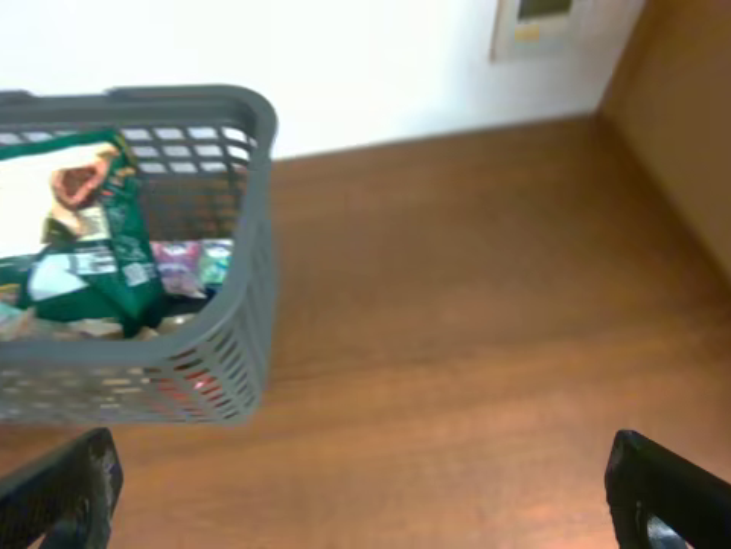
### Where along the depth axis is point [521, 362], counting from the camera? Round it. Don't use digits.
sixty-one centimetres

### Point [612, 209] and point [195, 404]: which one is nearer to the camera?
point [195, 404]

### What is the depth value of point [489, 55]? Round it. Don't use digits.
seventy-six centimetres

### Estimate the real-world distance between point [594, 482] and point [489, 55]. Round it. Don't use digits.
sixty-one centimetres

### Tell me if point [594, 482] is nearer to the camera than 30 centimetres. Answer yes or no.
no

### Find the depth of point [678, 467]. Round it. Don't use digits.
eight centimetres

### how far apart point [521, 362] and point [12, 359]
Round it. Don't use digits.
fifty-two centimetres

